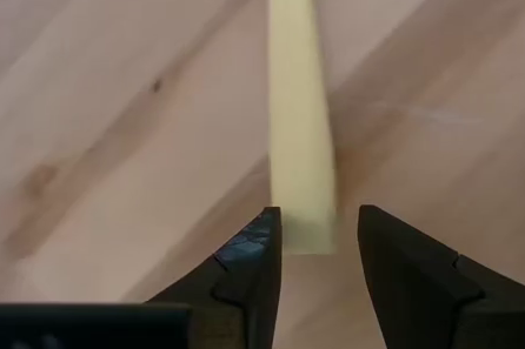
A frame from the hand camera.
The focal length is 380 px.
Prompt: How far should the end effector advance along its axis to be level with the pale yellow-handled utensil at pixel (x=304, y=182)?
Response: 1.6 cm.

